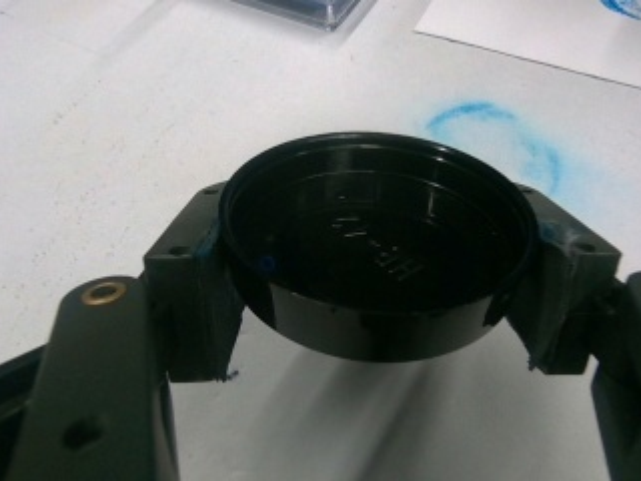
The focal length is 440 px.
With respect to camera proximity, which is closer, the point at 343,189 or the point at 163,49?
the point at 343,189

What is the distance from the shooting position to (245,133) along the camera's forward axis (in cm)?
16.4

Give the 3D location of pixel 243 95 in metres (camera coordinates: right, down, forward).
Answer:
(-0.030, -0.057, 0.173)

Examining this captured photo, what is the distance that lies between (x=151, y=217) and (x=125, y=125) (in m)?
0.05

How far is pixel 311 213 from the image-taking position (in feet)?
0.29

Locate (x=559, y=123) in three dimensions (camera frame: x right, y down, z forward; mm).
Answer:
(83, -41, 146)

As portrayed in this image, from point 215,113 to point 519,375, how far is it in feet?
0.46

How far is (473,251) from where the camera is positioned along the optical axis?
0.261 feet

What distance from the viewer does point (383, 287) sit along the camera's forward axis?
3.10 inches

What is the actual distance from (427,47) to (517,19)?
0.04 metres

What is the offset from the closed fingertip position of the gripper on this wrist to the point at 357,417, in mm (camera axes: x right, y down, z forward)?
(0, 52, 8)

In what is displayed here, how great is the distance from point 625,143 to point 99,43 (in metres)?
0.22

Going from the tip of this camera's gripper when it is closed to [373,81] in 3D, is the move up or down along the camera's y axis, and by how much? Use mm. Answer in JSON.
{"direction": "up", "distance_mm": 57}

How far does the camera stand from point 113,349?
0.05 metres

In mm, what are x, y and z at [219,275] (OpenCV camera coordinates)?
(-17, 6, 73)

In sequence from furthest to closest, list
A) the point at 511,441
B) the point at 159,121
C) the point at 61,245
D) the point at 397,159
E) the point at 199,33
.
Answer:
the point at 199,33, the point at 159,121, the point at 61,245, the point at 511,441, the point at 397,159

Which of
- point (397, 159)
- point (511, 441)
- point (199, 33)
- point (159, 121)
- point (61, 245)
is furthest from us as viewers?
point (199, 33)

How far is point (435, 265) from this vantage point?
0.262 ft

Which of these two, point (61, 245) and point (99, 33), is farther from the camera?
point (99, 33)

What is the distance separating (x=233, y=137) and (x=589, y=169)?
12.5 cm

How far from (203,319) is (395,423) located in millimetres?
68

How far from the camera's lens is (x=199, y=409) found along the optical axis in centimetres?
12.2

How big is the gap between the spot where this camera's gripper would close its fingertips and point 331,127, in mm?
65

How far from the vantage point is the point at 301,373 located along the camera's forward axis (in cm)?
12.2

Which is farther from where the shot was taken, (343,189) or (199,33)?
(199,33)

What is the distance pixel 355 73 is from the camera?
0.559 ft

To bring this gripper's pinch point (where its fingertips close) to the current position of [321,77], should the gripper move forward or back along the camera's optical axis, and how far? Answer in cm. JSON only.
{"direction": "forward", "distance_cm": 6.5}
